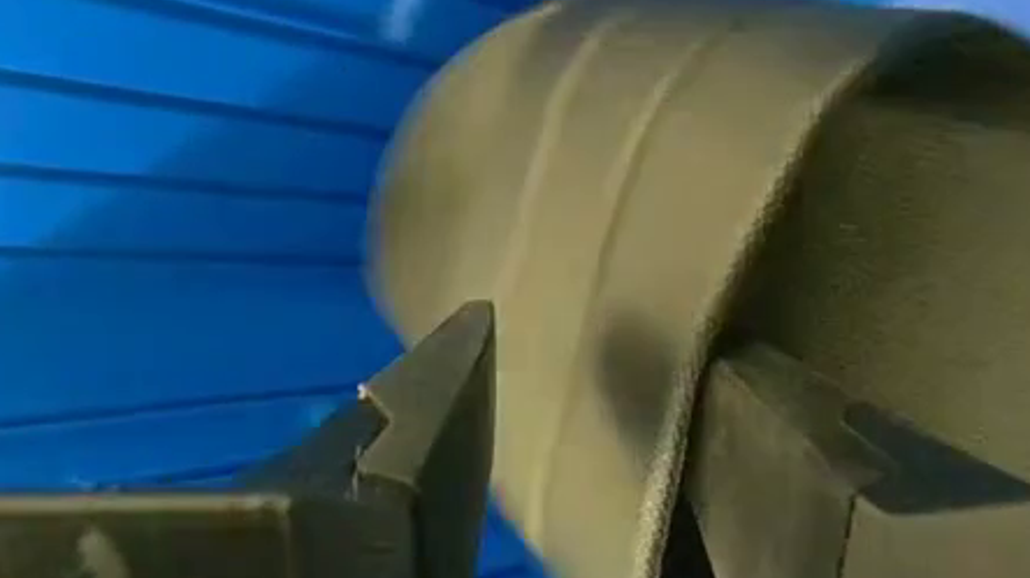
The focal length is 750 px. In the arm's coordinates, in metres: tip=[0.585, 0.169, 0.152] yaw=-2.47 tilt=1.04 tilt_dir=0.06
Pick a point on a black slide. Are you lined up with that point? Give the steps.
Black slide: pixel (611, 405)
Going straight down, the gripper lands at: (581, 333)
Offset right in the image ≈ 0.006 m
Offset up in the image ≈ -0.010 m
Image right, in the arm's axes = (cos(yaw), sin(yaw)) = (cos(-2.47), sin(-2.47)) = (-0.783, -0.622)
Image up, in the arm's axes = (-sin(yaw), cos(yaw)) = (0.622, -0.783)
Move = offset right × image right + offset up × image up = 0.006 × (-0.783, -0.622) + (-0.010) × (0.622, -0.783) = (-0.011, 0.004) m
New position = tip + move = (0.585, 0.169) + (-0.011, 0.004) = (0.574, 0.173) m
Length of the move = √((-0.011)² + 0.004²) = 0.012 m
Lined up (within 0.02 m)? 0.012 < 0.02, so yes
